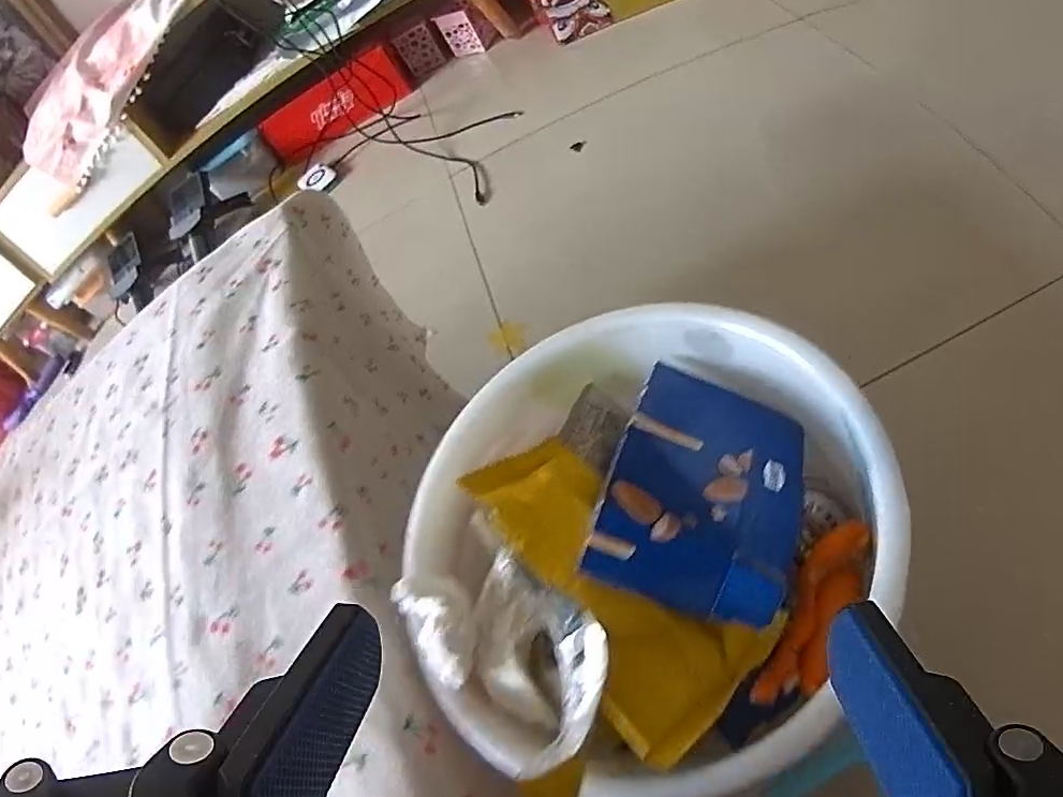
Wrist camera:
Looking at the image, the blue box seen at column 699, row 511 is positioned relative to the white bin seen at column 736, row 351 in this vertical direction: down.
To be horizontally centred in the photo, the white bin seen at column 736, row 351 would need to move left.
